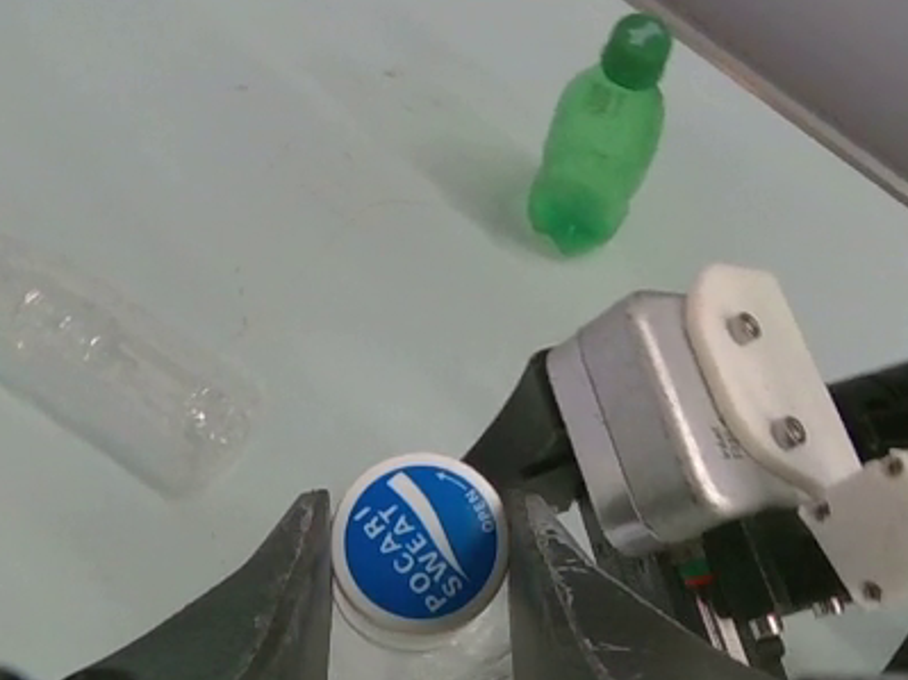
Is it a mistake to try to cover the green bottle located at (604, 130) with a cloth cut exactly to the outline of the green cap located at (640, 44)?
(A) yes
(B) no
A
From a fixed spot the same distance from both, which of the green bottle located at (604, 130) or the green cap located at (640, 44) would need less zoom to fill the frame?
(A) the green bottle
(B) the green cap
A
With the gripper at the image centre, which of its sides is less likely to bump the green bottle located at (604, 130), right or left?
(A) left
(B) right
A
